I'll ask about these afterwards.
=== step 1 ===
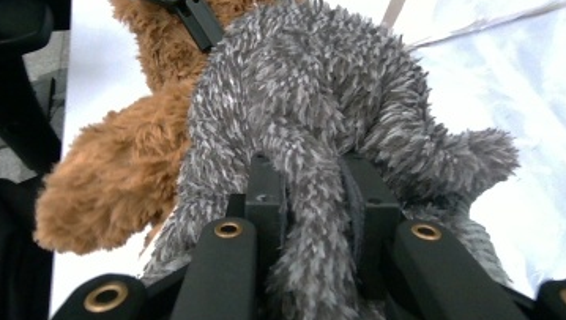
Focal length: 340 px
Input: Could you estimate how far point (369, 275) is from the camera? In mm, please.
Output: 76
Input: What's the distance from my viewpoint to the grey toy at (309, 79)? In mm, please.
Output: 96
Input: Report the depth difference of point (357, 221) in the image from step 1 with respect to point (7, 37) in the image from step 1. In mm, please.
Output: -271
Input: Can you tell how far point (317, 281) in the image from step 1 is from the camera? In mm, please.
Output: 68
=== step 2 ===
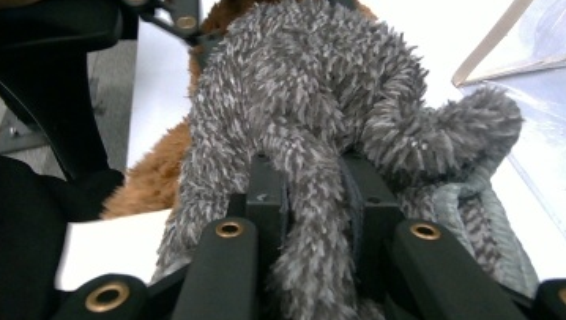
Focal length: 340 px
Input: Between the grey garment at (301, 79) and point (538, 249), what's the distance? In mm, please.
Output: 216
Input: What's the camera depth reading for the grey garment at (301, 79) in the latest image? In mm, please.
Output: 94
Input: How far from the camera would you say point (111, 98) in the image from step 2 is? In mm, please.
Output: 1347
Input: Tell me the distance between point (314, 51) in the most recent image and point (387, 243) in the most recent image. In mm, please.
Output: 59
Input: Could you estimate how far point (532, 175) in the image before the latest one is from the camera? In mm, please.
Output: 246
